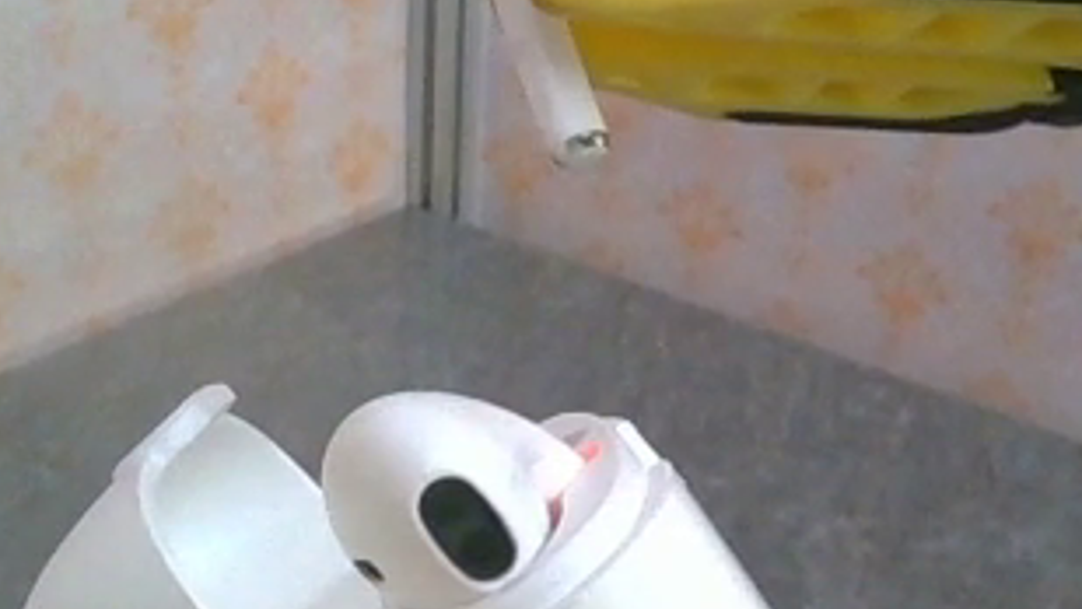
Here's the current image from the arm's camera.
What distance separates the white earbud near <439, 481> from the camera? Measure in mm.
72
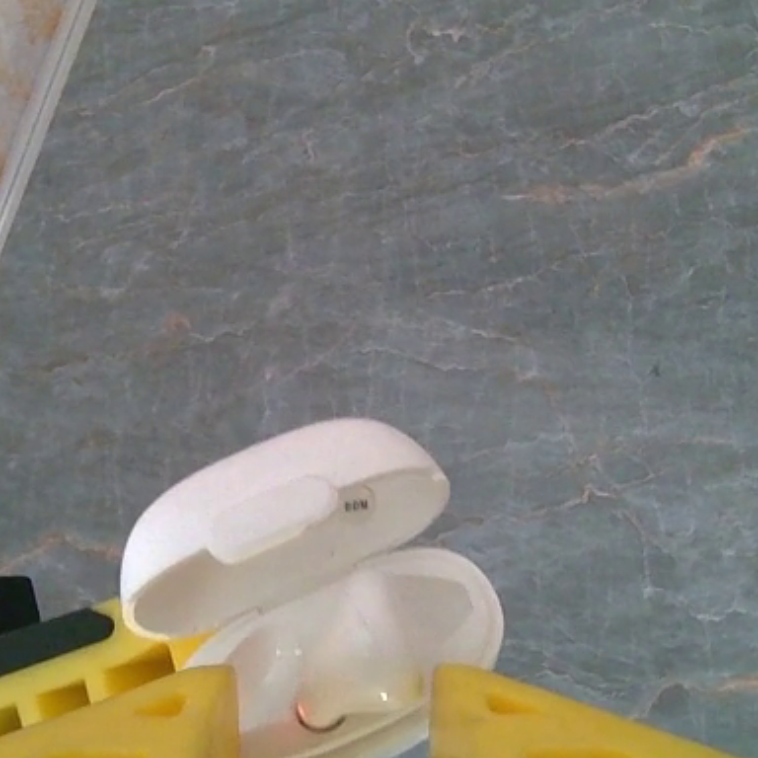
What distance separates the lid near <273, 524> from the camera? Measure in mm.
94
